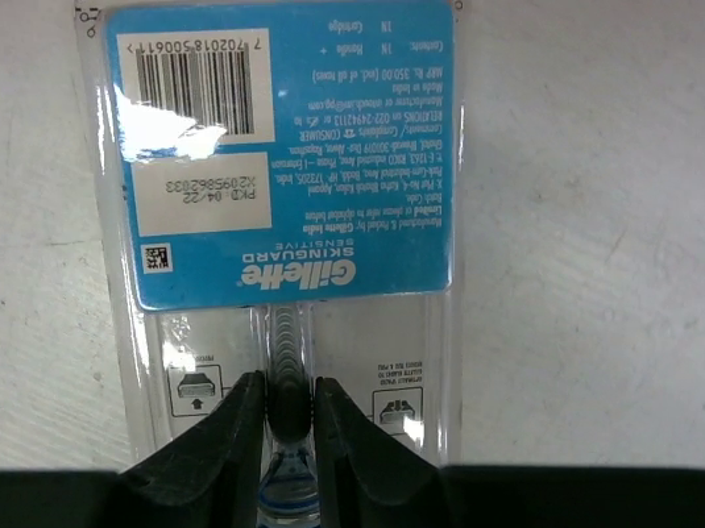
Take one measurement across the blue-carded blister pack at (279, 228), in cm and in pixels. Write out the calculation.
Real span ~ 10.2 cm
Opposite edges: (103, 227), (459, 231)
Apparent span = sqrt((459 - 103)**2 + (231 - 227)**2) = 356 px
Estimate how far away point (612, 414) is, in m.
0.167
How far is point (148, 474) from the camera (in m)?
0.077
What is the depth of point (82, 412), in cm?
17.1
